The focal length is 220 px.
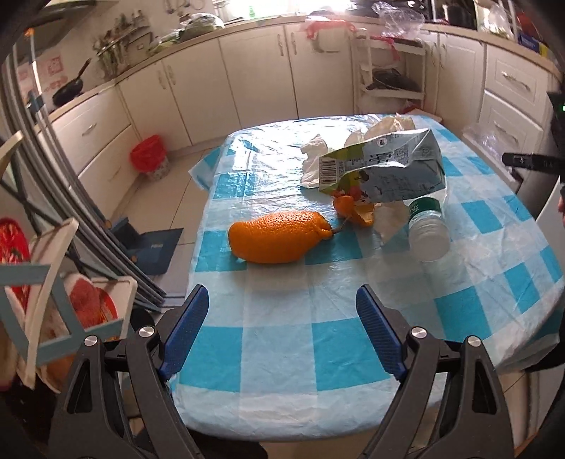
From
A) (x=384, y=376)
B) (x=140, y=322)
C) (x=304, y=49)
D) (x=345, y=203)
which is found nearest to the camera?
(x=384, y=376)

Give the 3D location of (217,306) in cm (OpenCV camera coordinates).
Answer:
(-5.8, 6.9, 18.3)

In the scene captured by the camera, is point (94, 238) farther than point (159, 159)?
No

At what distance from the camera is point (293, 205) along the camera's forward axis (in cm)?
25.9

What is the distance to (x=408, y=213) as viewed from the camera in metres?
0.18

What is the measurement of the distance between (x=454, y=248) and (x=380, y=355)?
0.588 feet

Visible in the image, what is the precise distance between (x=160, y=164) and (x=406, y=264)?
1430 millimetres

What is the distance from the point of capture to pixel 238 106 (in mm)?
1168

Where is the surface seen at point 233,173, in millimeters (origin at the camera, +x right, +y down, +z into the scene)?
(-72, -86, 321)

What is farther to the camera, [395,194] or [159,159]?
[159,159]

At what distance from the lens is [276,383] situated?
0.433 ft

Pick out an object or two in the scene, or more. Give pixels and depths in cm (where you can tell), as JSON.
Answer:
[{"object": "orange peel", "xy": [279, 237], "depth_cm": 19.5}, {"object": "crushed clear plastic bottle", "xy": [427, 230]}, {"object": "table", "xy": [318, 406], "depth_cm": 11.5}, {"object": "crushed carton", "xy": [385, 170], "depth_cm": 16.7}]

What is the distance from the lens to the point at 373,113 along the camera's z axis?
101.9 centimetres

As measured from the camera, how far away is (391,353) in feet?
0.22

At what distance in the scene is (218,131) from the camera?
1290 millimetres

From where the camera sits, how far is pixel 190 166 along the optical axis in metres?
1.28

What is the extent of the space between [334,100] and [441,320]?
4.450 feet

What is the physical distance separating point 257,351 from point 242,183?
0.22 metres
